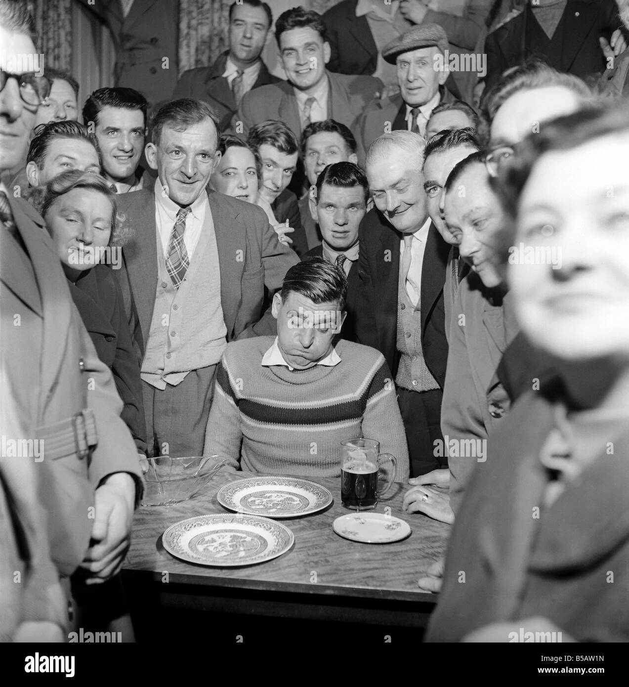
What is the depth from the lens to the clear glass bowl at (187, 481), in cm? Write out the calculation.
Edge pixels: (148, 466), (223, 465)
Physical size across the line of sight ≈ 20.3 cm
Apparent size = √((223 - 148)² + (466 - 465)²) = 75 px
Focal length ≈ 700 px
Distance = focal length × physical size / apparent size = 700 × 20.3 / 75 = 189.5 cm
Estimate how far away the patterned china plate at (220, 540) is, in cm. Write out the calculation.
Edge pixels: (161, 540), (295, 540)
Physical size across the line of sight ≈ 31.4 cm
Apparent size = 295 - 161 = 134 px
Distance = focal length × physical size / apparent size = 700 × 31.4 / 134 = 164.0 cm
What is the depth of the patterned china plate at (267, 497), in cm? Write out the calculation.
Edge pixels: (216, 498), (333, 498)
Physical size across the line of sight ≈ 31.8 cm
Apparent size = 333 - 216 = 117 px
Distance = focal length × physical size / apparent size = 700 × 31.8 / 117 = 190.3 cm
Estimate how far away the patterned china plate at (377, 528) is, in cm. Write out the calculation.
Edge pixels: (332, 526), (411, 531)
Physical size across the line of sight ≈ 19.5 cm
Apparent size = √((411 - 332)² + (531 - 526)²) = 79 px
Distance = focal length × physical size / apparent size = 700 × 19.5 / 79 = 172.8 cm
